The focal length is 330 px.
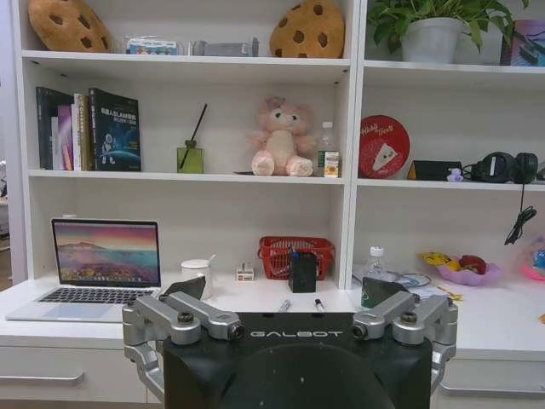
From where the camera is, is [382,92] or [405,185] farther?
[382,92]

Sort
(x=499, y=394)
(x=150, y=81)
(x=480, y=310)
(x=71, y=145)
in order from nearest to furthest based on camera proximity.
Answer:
(x=499, y=394) → (x=480, y=310) → (x=71, y=145) → (x=150, y=81)

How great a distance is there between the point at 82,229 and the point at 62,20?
62.7cm

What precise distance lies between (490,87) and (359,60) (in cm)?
56.3

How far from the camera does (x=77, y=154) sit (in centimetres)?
104.7

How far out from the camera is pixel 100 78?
46.10 inches

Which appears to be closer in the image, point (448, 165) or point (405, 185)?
point (405, 185)

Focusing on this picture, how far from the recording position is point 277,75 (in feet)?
3.54

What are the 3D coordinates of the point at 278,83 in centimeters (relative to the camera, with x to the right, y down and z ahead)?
(3.4, -43.5, 117.1)

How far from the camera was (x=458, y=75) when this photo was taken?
1.02 meters

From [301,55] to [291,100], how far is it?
17.0 cm

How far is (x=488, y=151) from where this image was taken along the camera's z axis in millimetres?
1219

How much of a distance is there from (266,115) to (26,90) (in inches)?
28.95

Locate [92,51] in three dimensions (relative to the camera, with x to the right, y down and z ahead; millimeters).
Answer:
(-555, -492, 1041)

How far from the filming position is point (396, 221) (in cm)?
126.1

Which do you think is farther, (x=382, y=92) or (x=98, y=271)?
(x=382, y=92)

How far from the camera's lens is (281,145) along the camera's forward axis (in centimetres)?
110.6

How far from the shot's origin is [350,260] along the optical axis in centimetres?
102.5

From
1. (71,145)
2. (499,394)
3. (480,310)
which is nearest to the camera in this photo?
(499,394)

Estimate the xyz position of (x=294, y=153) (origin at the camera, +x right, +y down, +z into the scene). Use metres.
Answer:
(0.087, -0.179, 1.119)

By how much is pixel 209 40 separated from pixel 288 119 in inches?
16.20

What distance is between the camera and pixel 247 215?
1.26 metres

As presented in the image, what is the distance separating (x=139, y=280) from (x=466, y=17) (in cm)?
122.5
